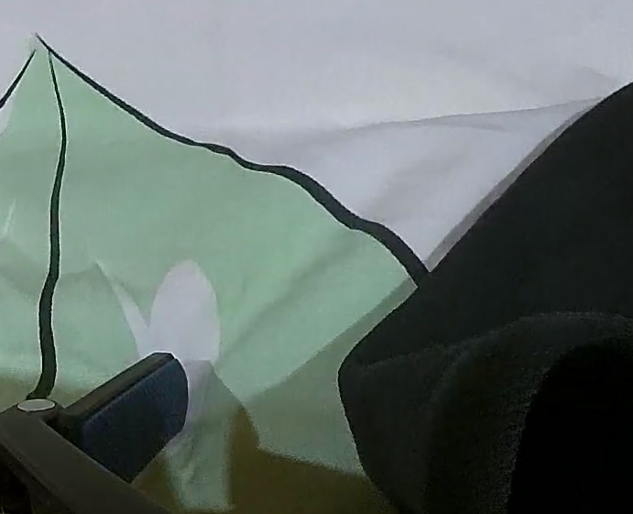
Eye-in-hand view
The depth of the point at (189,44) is 20.7 cm.
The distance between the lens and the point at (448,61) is 20.2 cm.
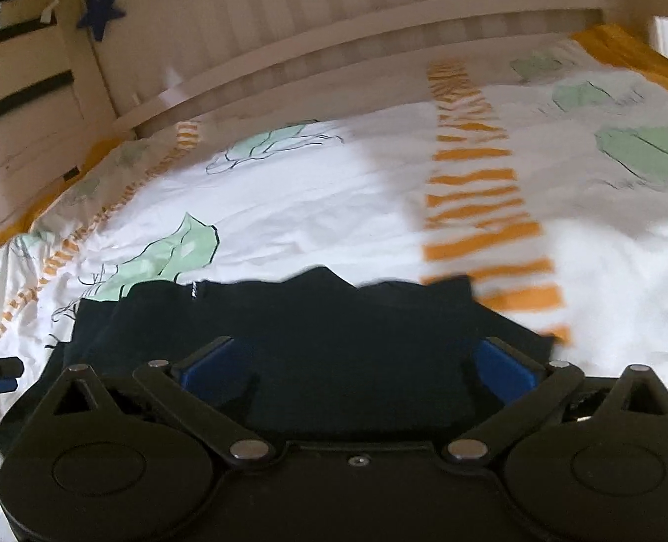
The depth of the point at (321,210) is 43.5 cm.
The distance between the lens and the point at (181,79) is 112.2 cm.
